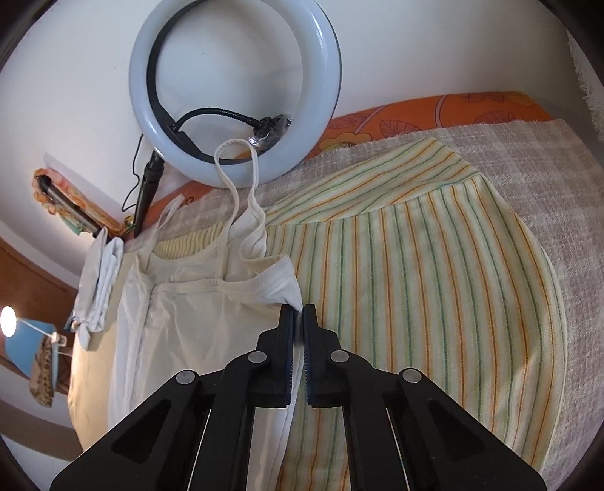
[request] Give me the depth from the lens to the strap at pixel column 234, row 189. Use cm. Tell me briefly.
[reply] Around 22 cm.
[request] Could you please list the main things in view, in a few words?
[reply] White strappy garment, striped fabric, ring light, small lamp, checked cloth, black gripper
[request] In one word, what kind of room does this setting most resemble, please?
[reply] Bedroom
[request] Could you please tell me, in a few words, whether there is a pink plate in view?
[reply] No, there isn't one.
